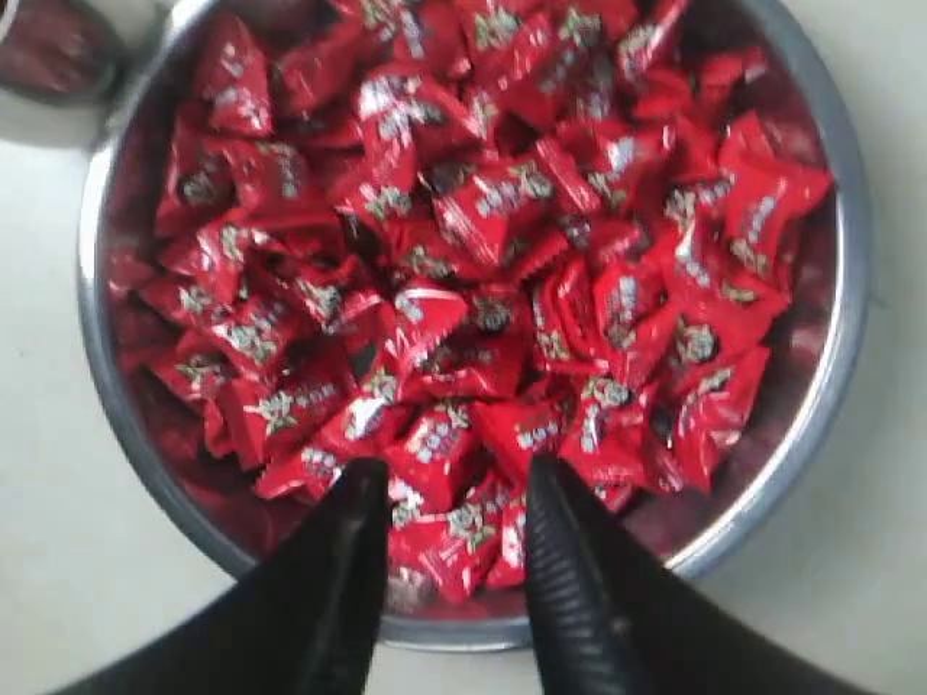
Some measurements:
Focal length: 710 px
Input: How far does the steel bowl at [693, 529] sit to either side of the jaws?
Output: Approximately 0.065 m right.
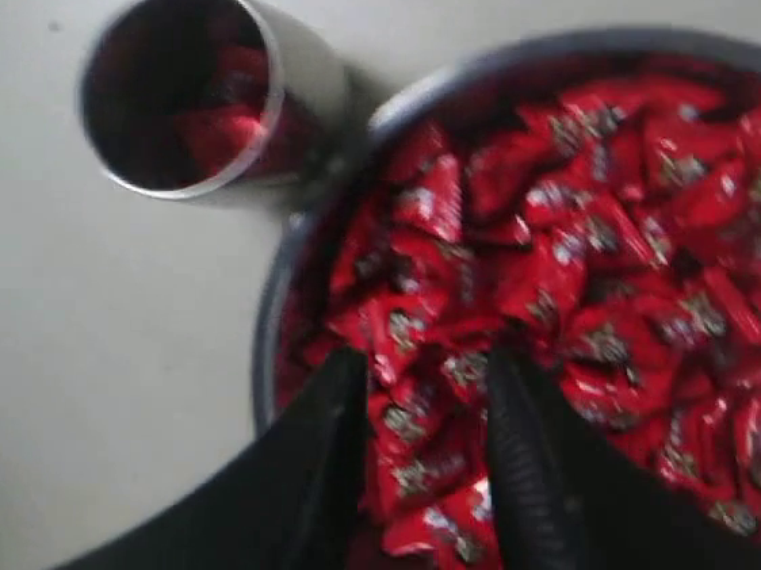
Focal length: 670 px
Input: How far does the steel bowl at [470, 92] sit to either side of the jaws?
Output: Approximately 0.015 m right.
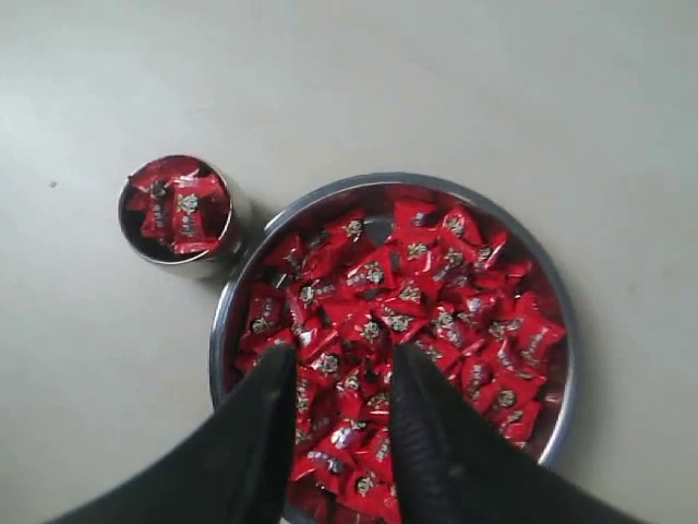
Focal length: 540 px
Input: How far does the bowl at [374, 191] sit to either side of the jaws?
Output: Approximately 0.022 m right.
